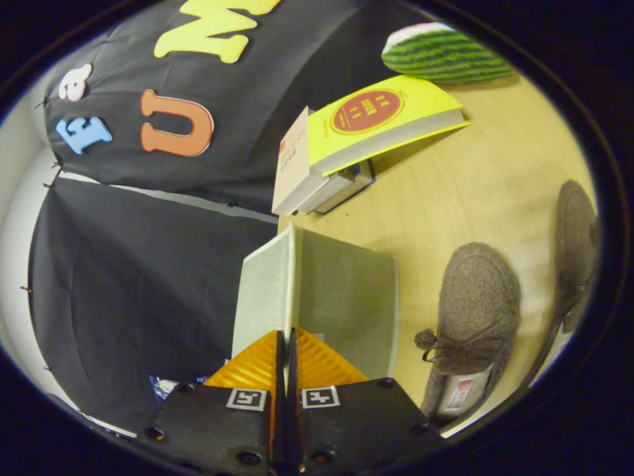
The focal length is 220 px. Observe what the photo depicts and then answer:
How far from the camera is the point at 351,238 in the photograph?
0.41 meters

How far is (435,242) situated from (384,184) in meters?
0.16

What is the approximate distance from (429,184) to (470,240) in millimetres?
114

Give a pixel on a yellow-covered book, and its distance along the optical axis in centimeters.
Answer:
(383, 119), 26.4 centimeters

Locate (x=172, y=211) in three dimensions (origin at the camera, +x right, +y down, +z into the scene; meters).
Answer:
(-0.649, -0.149, 0.817)

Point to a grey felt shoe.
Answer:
(475, 297)

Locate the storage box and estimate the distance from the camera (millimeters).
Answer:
(346,297), 217 millimeters

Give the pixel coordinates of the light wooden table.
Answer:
(487,178)

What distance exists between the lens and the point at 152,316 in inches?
29.56

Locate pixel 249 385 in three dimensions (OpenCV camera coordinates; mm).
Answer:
(-26, 74, 70)

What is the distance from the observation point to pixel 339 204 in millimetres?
465

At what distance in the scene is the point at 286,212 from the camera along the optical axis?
0.46 m

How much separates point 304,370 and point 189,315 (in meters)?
1.01

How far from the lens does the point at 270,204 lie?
0.96 metres

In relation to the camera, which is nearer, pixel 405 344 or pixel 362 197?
pixel 405 344

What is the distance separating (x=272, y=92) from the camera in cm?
45.5

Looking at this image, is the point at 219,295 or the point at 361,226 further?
the point at 219,295

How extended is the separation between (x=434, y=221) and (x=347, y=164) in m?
0.16

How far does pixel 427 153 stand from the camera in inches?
11.12

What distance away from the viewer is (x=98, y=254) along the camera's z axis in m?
0.64

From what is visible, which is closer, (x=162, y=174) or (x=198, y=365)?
(x=162, y=174)
